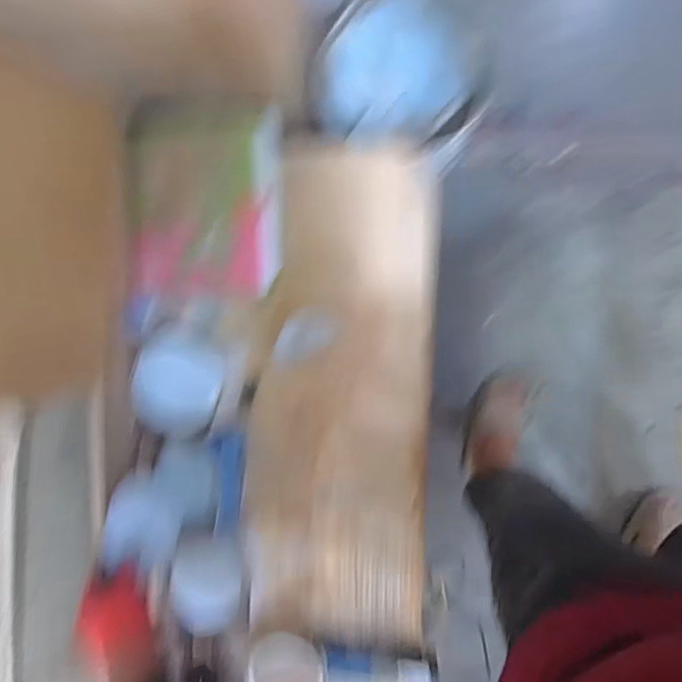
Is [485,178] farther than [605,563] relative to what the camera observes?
Yes

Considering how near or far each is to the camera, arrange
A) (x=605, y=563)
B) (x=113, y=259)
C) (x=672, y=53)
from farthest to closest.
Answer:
(x=672, y=53) → (x=113, y=259) → (x=605, y=563)

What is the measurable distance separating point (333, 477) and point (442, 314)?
2.074 feet

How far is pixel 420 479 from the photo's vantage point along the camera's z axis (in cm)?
88.6

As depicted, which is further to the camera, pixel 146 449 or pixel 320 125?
pixel 320 125

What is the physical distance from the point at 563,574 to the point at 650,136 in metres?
1.084

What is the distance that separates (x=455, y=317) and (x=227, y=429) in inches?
29.24

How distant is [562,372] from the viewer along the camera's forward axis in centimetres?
133.7

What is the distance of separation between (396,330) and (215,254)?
0.999 ft

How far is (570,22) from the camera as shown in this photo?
3.940ft

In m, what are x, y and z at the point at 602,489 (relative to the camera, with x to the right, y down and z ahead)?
(0.635, 0.360, 1.293)

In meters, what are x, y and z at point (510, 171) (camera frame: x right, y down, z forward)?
(0.416, -0.416, 1.308)

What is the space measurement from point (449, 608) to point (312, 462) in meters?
0.717

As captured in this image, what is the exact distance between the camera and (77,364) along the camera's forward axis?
75.9 centimetres

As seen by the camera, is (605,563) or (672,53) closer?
(605,563)

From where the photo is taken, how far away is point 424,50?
1.004 m

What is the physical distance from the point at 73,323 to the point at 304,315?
333 millimetres

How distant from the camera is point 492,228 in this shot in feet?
4.397

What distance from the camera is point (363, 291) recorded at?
0.847m

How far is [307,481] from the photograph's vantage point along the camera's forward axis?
89.7 centimetres

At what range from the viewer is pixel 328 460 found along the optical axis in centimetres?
89.1

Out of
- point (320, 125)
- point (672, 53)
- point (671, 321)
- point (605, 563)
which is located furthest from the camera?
point (671, 321)

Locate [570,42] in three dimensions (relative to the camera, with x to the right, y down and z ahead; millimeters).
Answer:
(523, -680, 1214)
